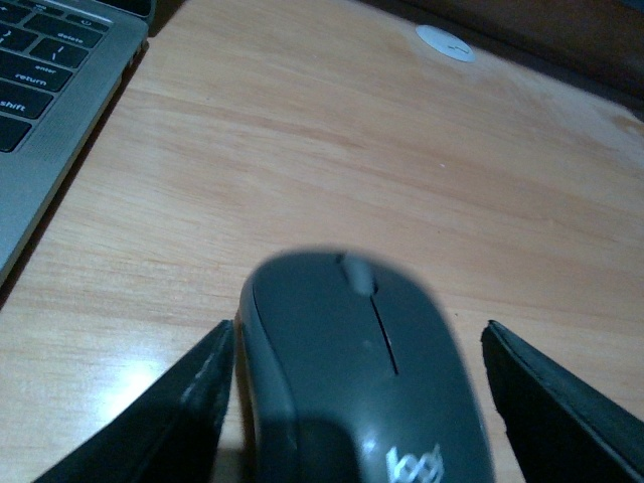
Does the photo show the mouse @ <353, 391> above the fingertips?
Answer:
no
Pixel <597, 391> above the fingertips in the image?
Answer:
no
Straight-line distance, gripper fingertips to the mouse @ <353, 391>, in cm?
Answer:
1.6 centimeters
